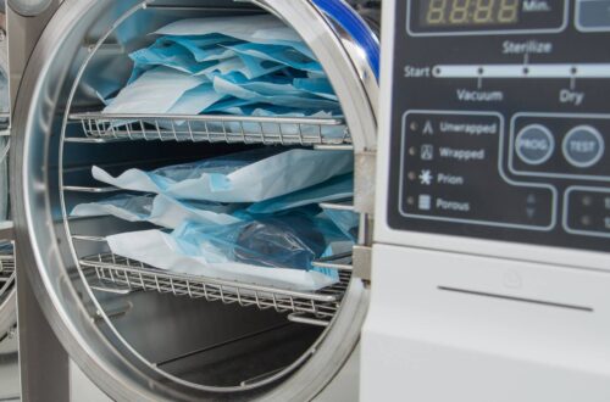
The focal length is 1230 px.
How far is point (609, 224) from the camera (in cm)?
58.0
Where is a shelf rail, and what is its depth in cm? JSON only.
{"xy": [211, 129], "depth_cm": 82.4}
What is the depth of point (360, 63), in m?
0.697
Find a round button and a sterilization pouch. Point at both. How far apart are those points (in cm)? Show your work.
Round button: pixel (583, 146), depth ≈ 58.4 cm
Sterilization pouch: pixel (237, 174), depth ≈ 79.3 cm
Difference across the image ≈ 17.6 cm
Depth difference = 79.3 - 58.4 = 20.9 cm
Straight-line distance = √(difference across the image² + depth difference²) = √(17.6² + 20.9²) = 27.3 cm
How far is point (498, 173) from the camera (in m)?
0.599
